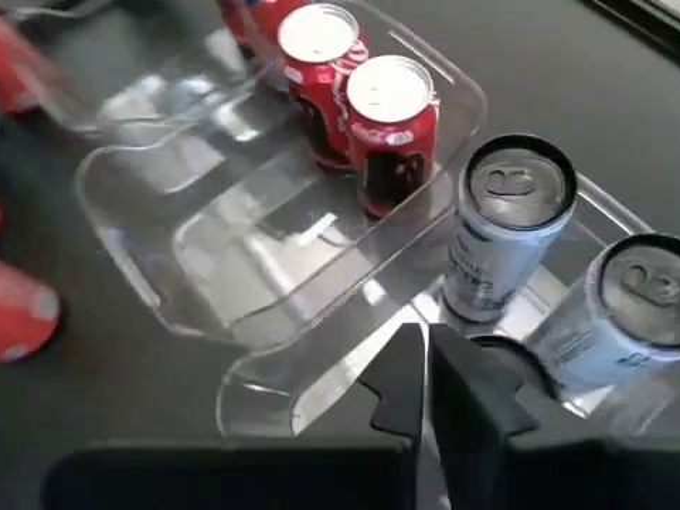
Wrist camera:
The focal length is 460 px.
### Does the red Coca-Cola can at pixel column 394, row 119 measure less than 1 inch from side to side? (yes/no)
No.

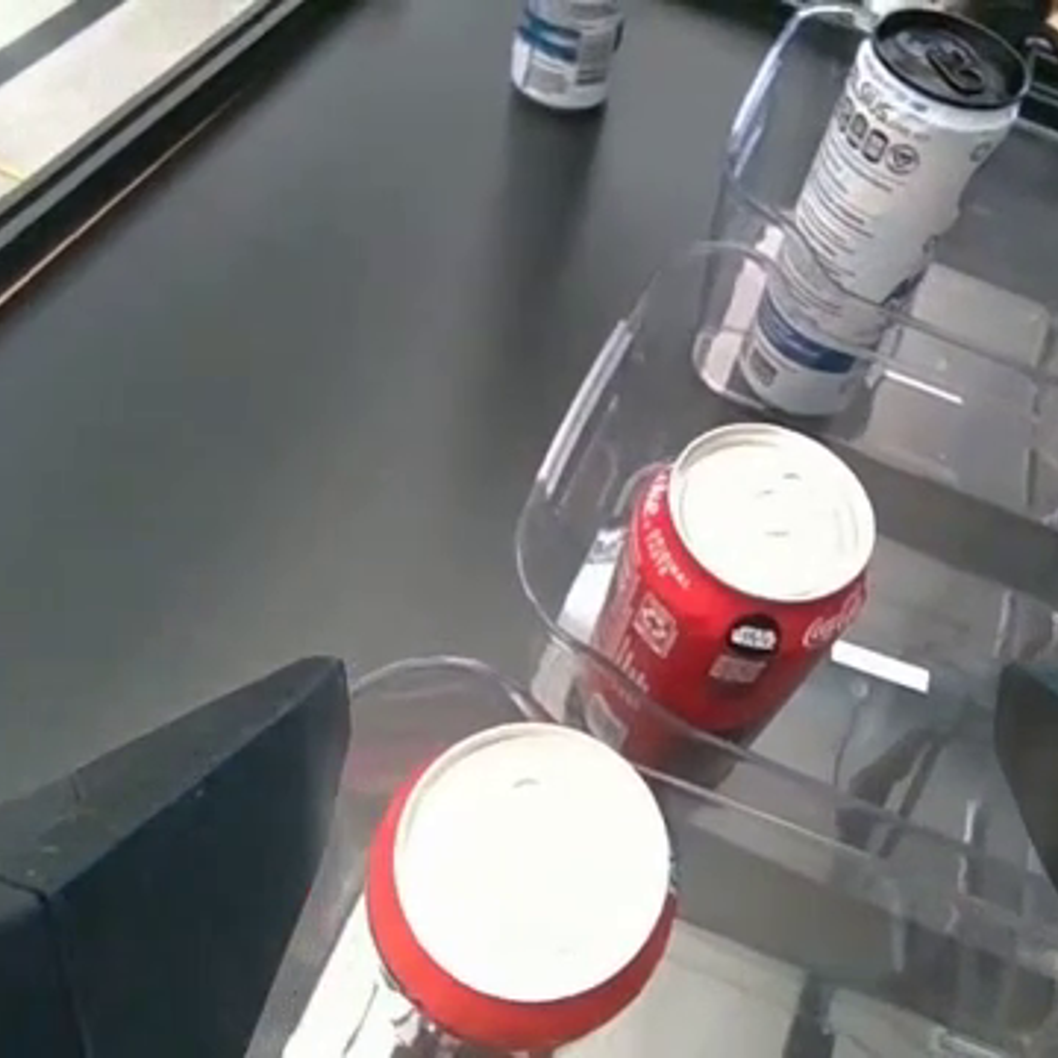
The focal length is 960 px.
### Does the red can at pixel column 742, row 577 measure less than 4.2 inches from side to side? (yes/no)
Yes.

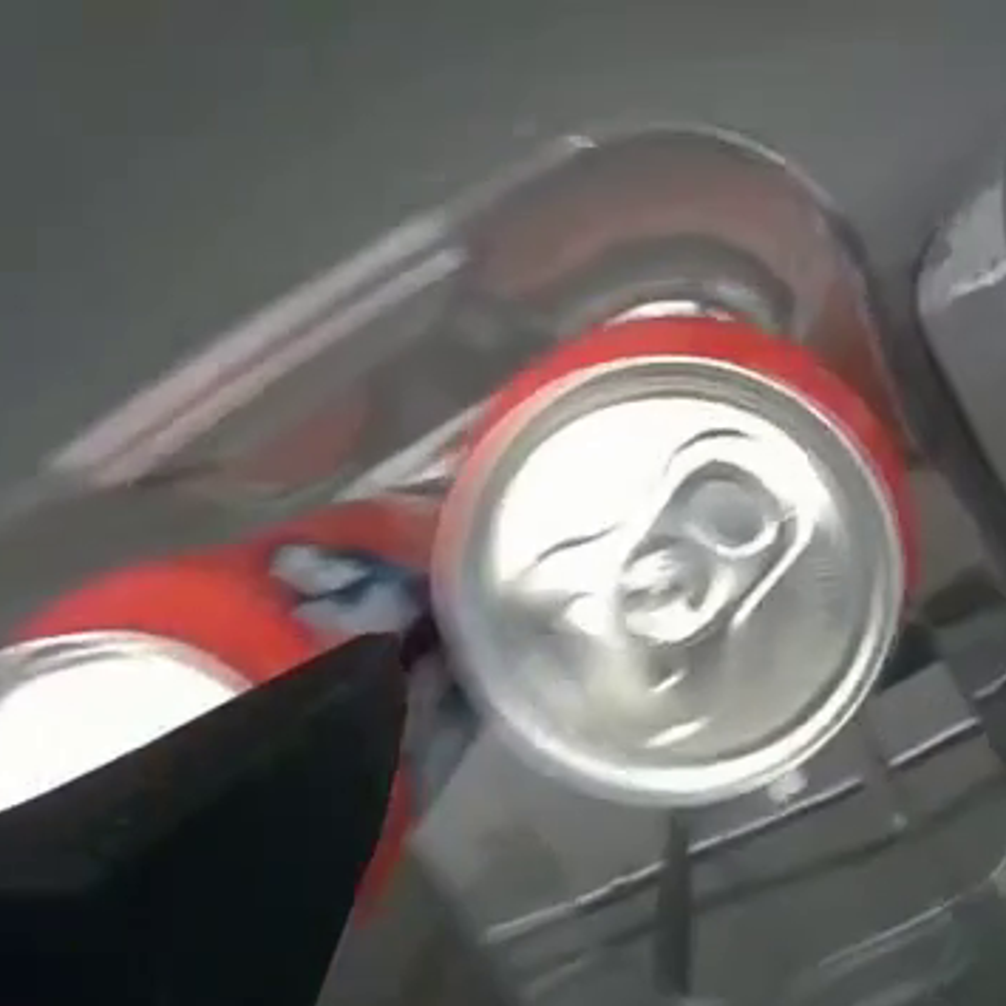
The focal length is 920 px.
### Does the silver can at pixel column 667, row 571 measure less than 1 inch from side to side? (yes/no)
No.

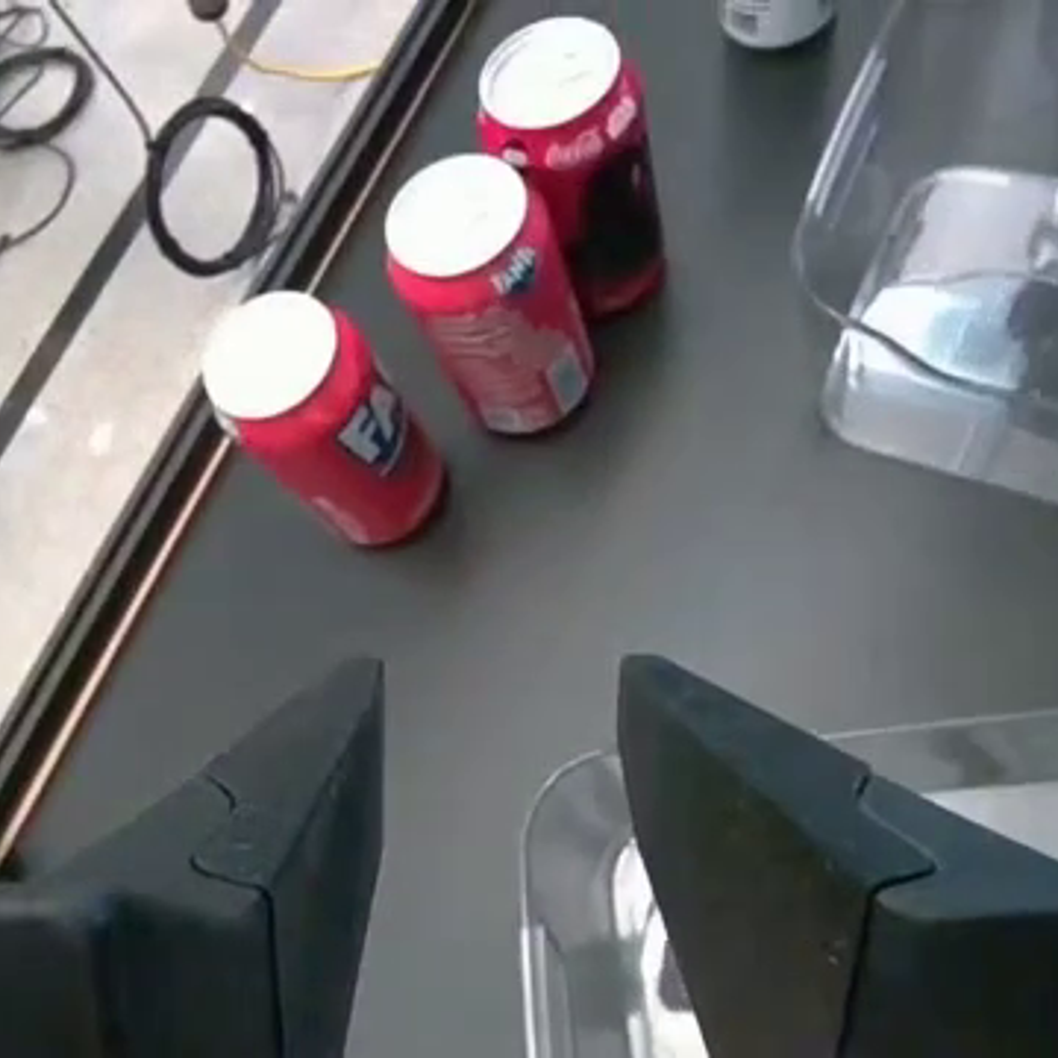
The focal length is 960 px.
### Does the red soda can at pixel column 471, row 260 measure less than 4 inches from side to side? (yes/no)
Yes.

